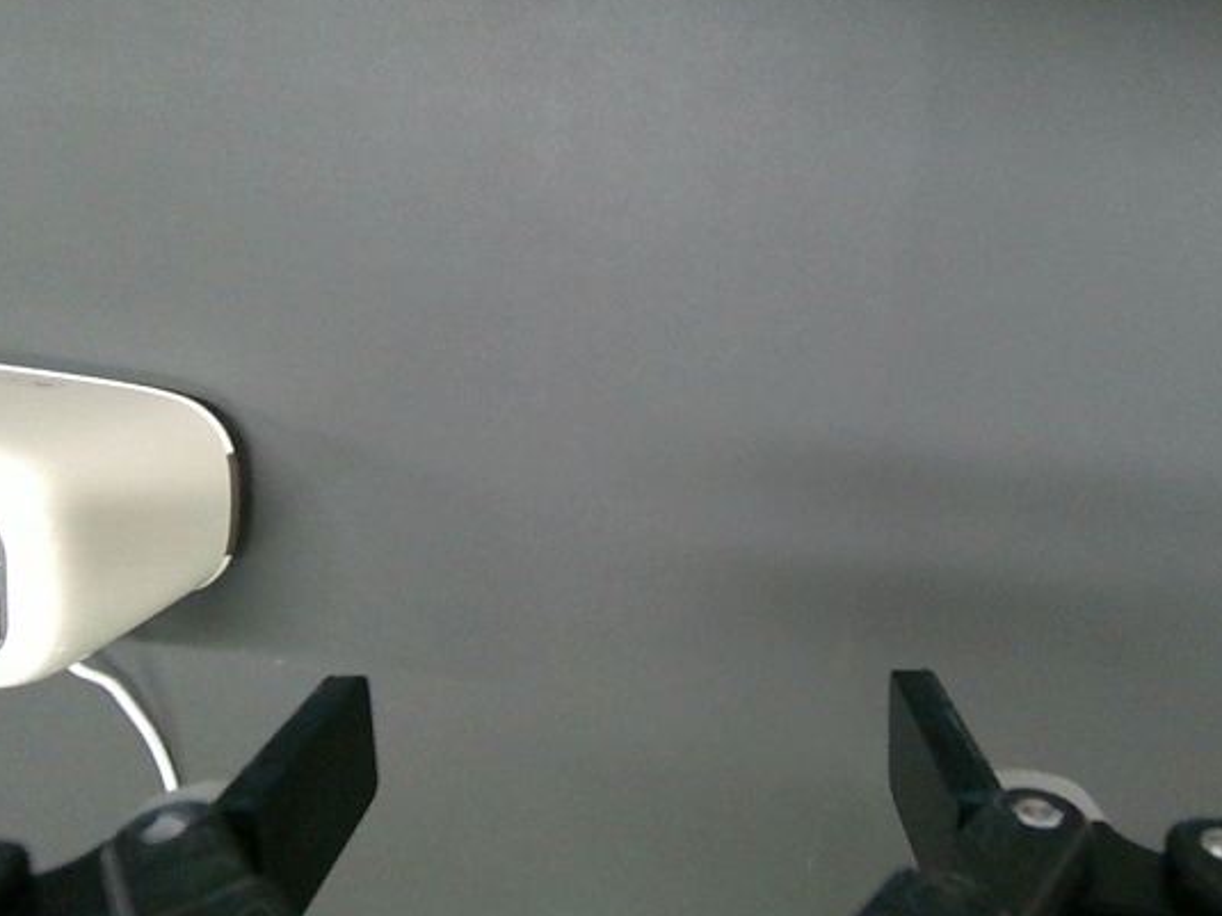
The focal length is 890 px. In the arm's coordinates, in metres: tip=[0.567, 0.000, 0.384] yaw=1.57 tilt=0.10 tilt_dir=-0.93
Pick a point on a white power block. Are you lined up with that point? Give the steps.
White power block: pixel (67, 547)
Going straight down, the gripper lands at: (726, 401)
Gap right in the image ≈ -0.317 m
Gap up in the image ≈ -0.045 m
Image right, in the arm's axes = (cos(yaw), sin(yaw)) = (cos(1.57), sin(1.57)) = (0.001, 1.000)
Image up, in the arm's axes = (-sin(yaw), cos(yaw)) = (-1.000, 0.001)
Move = gap right · image right + gap up · image up = -0.317 · (0.001, 1.000) + (-0.045) · (-1.000, 0.001) = (0.045, -0.317) m
Target = tip + move = (0.567, 0.000) + (0.045, -0.317) = (0.612, -0.317) m
Length of the move = √(0.045² + (-0.317)²) = 0.320 m
Lined up (within 0.02 m)? 0.320 ≥ 0.02, so no
